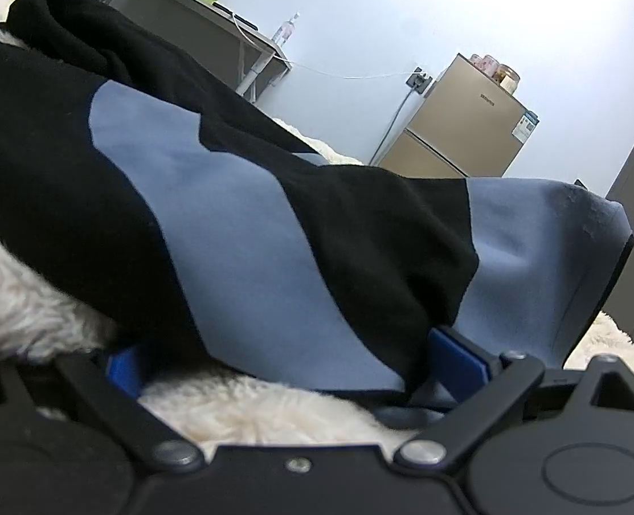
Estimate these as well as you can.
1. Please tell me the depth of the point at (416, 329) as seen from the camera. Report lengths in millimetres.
roughly 130 millimetres
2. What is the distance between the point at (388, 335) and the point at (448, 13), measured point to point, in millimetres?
roughly 1807 millimetres
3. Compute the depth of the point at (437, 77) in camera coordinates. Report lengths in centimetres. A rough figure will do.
roughly 158 centimetres
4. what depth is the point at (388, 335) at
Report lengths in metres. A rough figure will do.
roughly 0.13 metres
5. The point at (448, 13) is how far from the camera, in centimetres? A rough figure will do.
roughly 151 centimetres
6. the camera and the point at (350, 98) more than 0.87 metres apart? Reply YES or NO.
YES
